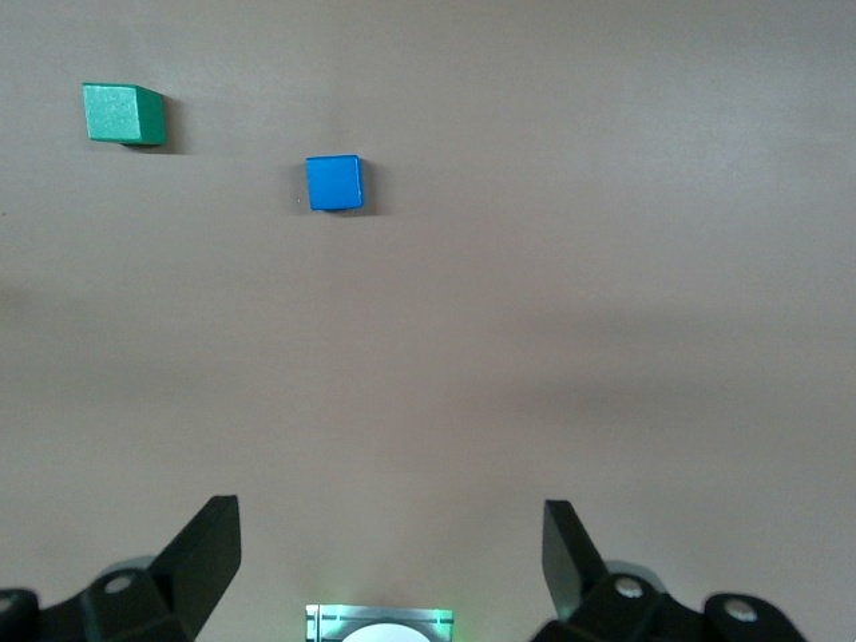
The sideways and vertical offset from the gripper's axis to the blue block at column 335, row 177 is 7.7 cm to the left and 15.9 cm up.
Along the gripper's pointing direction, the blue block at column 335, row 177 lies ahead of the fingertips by 34.9 cm.
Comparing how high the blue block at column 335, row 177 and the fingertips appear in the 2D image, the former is higher.
